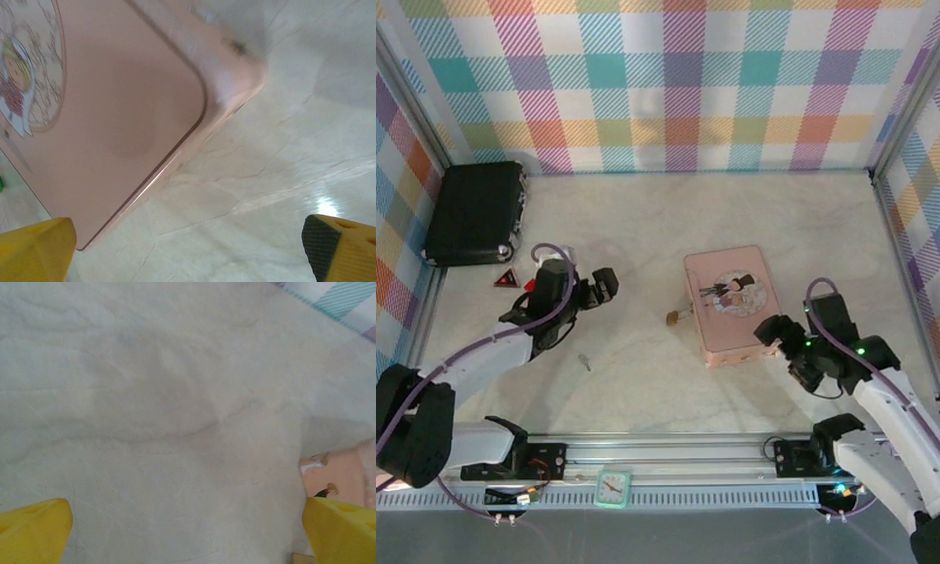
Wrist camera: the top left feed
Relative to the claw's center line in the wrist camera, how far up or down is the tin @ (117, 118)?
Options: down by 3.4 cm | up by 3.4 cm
up by 3.4 cm

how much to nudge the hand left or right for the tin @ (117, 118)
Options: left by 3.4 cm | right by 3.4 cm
left by 3.4 cm

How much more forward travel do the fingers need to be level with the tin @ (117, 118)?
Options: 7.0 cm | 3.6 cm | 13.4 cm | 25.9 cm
3.6 cm

